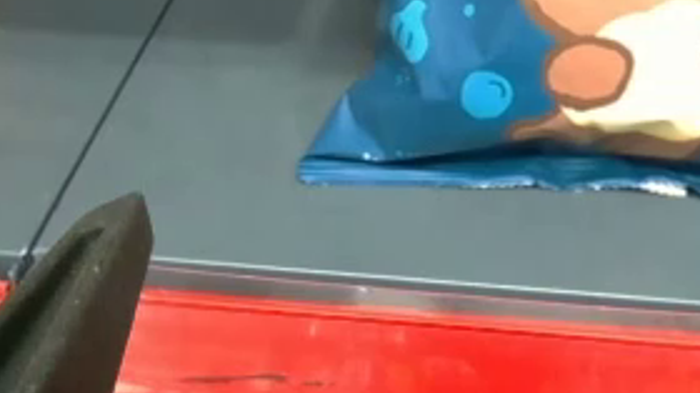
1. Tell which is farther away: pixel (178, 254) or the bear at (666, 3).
Pixel (178, 254).
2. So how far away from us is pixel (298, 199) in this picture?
Approximately 25.1 cm.
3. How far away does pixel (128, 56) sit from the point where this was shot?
Approximately 31.0 cm.
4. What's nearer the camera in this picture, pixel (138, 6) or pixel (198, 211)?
Pixel (198, 211).
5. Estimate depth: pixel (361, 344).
Approximately 22.6 cm.
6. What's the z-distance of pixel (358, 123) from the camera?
Approximately 25.2 cm.
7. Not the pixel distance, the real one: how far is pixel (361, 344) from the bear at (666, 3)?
Approximately 12.0 cm.
